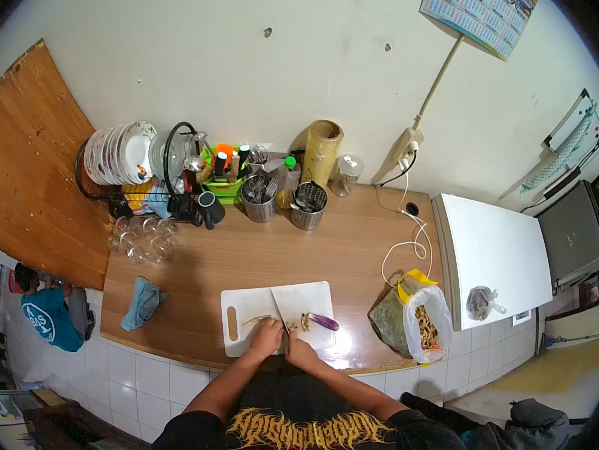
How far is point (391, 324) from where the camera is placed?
2.172 ft

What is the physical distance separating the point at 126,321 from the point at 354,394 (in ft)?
2.49

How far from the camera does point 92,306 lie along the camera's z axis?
1236mm

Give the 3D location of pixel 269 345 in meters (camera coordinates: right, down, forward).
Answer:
(-0.082, 0.343, 0.591)

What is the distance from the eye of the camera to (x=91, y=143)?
17.39 inches

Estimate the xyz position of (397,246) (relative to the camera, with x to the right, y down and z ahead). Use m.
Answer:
(0.384, 0.078, 0.837)

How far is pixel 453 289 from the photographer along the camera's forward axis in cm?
72.5

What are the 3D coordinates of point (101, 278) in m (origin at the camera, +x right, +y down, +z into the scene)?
(-0.820, 0.211, 0.668)

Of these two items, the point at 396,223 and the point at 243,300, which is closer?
the point at 243,300

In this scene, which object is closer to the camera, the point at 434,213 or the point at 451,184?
the point at 451,184

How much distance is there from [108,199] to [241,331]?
743 millimetres

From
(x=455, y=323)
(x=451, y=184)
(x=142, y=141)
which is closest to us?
(x=142, y=141)

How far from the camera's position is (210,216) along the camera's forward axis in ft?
2.47

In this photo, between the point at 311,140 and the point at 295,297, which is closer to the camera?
the point at 311,140

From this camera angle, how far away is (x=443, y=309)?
1.917 ft

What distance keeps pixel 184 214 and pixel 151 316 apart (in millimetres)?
399

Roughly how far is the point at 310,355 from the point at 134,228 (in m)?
0.76

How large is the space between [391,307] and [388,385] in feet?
3.60

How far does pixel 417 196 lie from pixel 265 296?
2.551 ft

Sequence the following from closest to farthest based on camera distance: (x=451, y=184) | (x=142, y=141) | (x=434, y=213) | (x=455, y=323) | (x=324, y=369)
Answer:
(x=324, y=369), (x=142, y=141), (x=455, y=323), (x=451, y=184), (x=434, y=213)

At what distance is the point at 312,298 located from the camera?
737 mm

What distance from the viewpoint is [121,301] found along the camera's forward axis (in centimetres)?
64.8

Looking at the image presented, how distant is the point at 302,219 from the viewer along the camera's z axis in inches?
30.18
